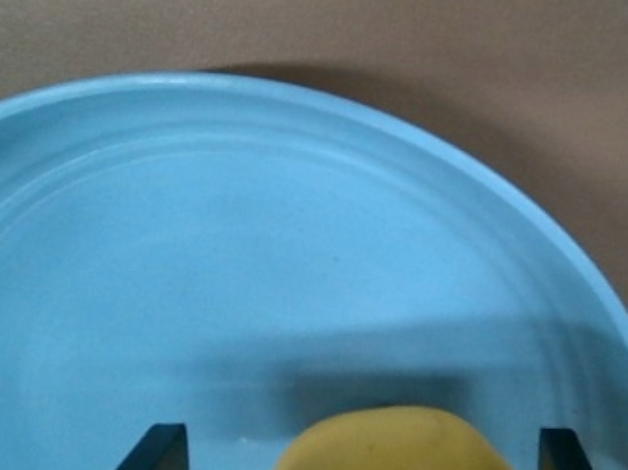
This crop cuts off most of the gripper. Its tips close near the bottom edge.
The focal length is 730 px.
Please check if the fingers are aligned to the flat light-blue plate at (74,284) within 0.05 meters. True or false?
false
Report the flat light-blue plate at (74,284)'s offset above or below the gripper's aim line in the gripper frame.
0.036 meters up
